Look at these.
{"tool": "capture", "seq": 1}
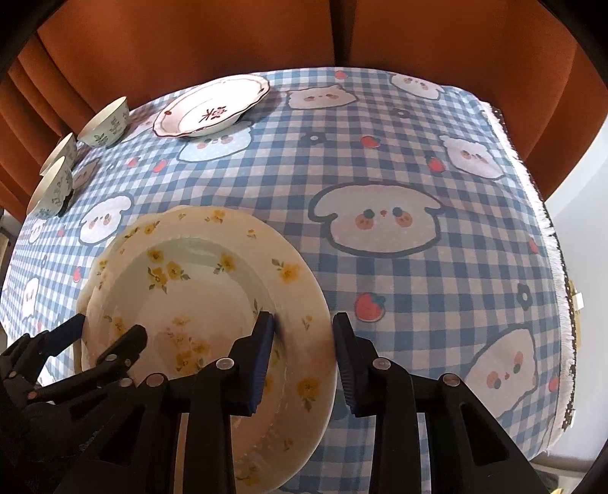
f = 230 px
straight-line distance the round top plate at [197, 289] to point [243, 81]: 33 cm
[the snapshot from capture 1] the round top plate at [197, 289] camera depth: 16 cm
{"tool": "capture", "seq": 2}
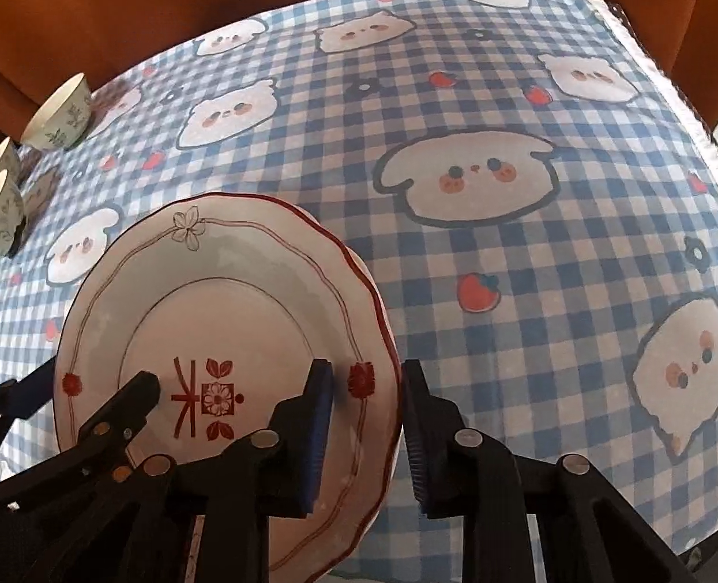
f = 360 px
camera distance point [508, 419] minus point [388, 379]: 5 cm
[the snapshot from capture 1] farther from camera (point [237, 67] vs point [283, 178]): point [237, 67]
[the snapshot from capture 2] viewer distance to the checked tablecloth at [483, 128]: 22 cm
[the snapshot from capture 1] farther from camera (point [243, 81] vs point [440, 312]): point [243, 81]
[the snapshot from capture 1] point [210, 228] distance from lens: 15 cm
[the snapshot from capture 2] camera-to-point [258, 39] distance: 33 cm
